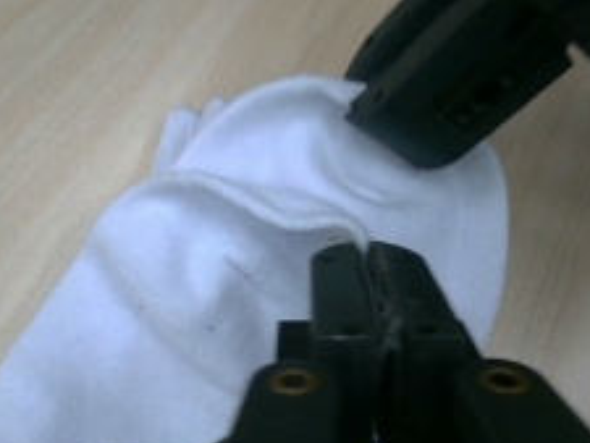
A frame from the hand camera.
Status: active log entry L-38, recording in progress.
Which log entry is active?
The active log entry is L-38.
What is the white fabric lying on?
The white fabric is lying on a light wood-grain surface.
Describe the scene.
A white fabric item lies loosely folded on a light wood-grain surface. Black gripper jaws at the bottom are closed on an edge of the fabric, and another dark gripper-like part reaches in from the upper right.
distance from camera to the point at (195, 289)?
0.104 m.
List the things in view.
White cloth item, black grippers, wooden surface
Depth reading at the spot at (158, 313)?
0.104 m.
